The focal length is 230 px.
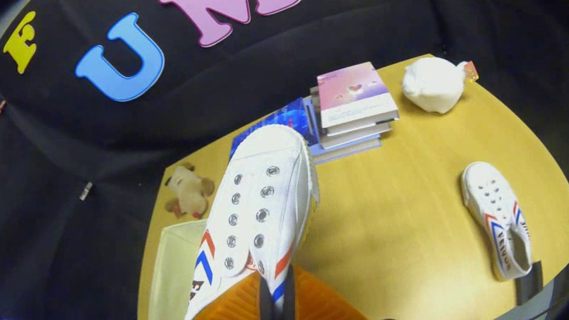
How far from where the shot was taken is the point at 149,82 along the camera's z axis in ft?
2.223

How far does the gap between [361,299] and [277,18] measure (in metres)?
0.834

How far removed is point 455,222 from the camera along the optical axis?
0.975 feet

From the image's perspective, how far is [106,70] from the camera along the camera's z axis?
591 millimetres

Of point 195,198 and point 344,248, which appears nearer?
point 344,248

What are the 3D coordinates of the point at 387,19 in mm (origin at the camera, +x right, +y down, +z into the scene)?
(367, -586, 621)

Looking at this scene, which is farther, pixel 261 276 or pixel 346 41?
pixel 346 41

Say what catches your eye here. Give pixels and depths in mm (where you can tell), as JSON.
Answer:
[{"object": "white canvas shoe", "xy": [256, 209]}, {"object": "small beige plush animal", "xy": [188, 191], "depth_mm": 634}, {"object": "open storage box", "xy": [170, 267], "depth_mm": 340}, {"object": "yellow wooden table", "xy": [401, 223], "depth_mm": 352}, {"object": "white stuffed toy", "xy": [435, 85], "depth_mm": 399}, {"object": "dark clamp", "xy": [529, 281]}]

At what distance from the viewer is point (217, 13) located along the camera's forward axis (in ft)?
1.809

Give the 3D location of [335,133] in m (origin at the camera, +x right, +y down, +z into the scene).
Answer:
(0.108, -0.066, 0.480)

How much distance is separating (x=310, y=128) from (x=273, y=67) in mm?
350

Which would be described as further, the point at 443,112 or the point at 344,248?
the point at 443,112

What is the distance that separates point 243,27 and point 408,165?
2.097 ft

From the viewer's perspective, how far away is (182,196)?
623mm

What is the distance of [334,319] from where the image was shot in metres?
0.074

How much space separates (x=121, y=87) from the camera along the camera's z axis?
66.1 cm

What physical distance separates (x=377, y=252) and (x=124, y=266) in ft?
3.757

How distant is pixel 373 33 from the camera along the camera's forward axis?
26.08 inches
